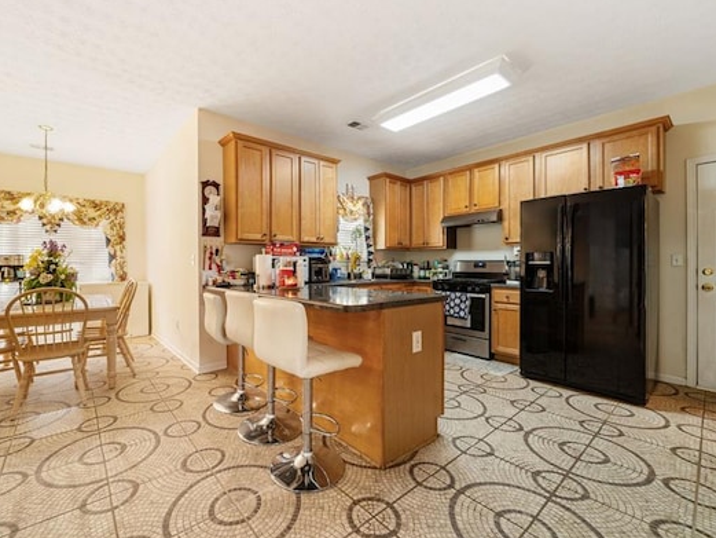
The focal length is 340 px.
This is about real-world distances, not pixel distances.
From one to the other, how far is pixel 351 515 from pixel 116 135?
4653mm

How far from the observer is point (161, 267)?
4.57m

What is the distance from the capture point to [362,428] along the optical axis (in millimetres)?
2001

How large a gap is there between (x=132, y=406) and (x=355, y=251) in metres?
3.37

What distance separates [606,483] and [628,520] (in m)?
0.28

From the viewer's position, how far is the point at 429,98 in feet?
10.4

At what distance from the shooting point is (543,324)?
11.5 ft

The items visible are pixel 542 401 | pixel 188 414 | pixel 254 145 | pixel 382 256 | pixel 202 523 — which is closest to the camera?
pixel 202 523

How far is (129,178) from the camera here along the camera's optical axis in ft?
17.6

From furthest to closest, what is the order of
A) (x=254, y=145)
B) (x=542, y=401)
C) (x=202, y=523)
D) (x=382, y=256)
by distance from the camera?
1. (x=382, y=256)
2. (x=254, y=145)
3. (x=542, y=401)
4. (x=202, y=523)

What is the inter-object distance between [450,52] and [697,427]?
3.22m

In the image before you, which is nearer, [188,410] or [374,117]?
[188,410]

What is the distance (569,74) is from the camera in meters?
3.14

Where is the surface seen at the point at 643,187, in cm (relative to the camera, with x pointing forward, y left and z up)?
(301, -228, 65)

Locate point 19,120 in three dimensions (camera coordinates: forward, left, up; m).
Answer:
(3.37, 3.68, 1.61)

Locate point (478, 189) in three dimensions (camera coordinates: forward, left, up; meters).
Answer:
(4.69, -1.55, 1.04)

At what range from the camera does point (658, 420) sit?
8.88 ft

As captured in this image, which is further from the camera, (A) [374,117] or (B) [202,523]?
(A) [374,117]

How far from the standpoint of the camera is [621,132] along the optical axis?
3.67 meters

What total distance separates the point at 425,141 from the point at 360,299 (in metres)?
3.30

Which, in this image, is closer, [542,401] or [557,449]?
[557,449]

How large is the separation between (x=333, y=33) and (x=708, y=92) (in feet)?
11.5

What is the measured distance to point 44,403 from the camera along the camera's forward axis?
254 centimetres
